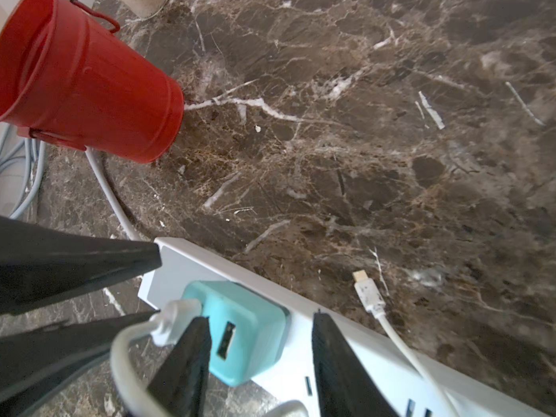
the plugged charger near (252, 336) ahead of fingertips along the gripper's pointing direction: 0.006 m
